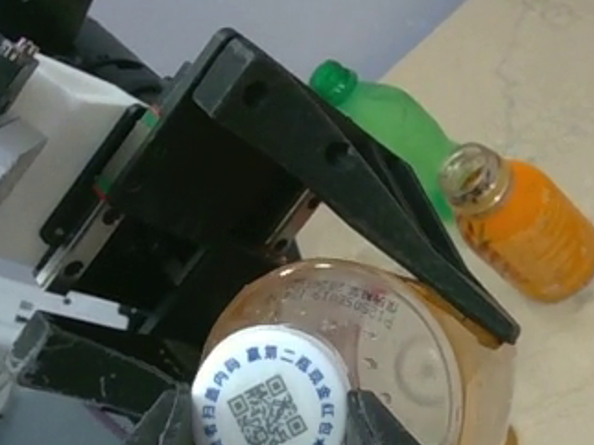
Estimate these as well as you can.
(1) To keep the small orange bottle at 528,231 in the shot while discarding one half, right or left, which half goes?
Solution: left
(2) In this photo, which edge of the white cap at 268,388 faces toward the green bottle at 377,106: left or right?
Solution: right
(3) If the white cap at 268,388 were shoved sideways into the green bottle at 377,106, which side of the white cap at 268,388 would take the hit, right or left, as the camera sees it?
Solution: right
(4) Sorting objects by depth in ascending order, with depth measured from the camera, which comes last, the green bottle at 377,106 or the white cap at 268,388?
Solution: the green bottle
